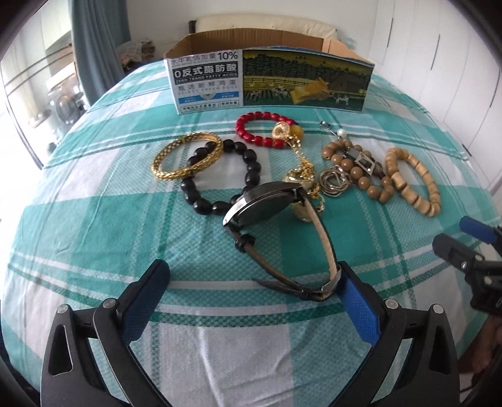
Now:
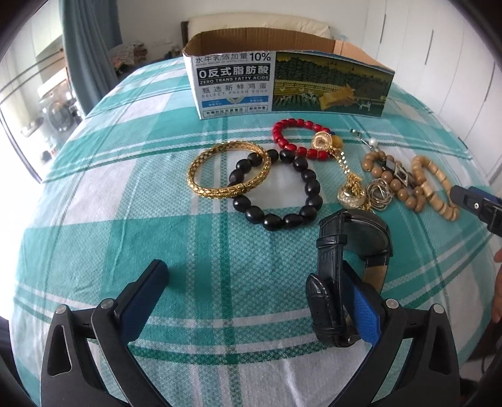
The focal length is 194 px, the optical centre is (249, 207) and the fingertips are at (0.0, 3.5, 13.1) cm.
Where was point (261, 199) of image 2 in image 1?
[209, 182]
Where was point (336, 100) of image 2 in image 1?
[309, 94]
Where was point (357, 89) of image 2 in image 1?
[331, 82]
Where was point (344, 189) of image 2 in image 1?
[291, 174]
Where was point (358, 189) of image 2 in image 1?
[309, 174]
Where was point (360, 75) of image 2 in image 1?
[333, 69]
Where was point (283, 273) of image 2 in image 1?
[212, 246]
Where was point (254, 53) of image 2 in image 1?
[222, 53]
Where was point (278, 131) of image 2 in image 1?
[240, 122]
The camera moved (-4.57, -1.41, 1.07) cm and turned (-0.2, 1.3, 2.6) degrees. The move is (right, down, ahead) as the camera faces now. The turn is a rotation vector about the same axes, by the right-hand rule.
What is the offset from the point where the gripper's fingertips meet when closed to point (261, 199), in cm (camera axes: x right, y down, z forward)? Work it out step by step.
In image 1: (209, 182)
Lens distortion: small
With the camera's turn undone = (209, 182) rotated by (0.2, -1.3, -2.6) degrees = (203, 183)
Shift in x = 203 − 261 = -58 px
Pixels from centre = 203 − 249 = -46 px
Depth = (focal length × move right − pixels from centre × move ahead) / shift = (194 × (-4.57) − (-46) × 1.07) / (-58) = (-886.58 − (-49.22)) / (-58) = -837.36 / (-58) = 14.4 cm
Right of the camera = (x − centre x) × depth / focal length = (261 − 249) × 14.4 / 194 = 0.9 cm
Down from the camera = (y − centre y) × depth / focal length = (199 − 207) × 14.4 / 194 = -0.6 cm
Offset = (right, down, depth) − fingertips = (0.9, -0.6, 14.4) − (0.0, 3.5, 13.1) = (0.9, -4.1, 1.3) cm
Between the fingers? no
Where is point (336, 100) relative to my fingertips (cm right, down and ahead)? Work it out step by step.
In image 1: (309, 94)
Lens distortion: too large to triangulate
Depth ≈ 20.5 cm
Right of the camera ≈ 11.2 cm
Down from the camera ≈ -13.8 cm
Offset = (right, down, depth) − fingertips = (11.2, -13.8, 20.5) − (0.0, 3.5, 13.1) = (11.2, -17.3, 7.4) cm
Between the fingers? no
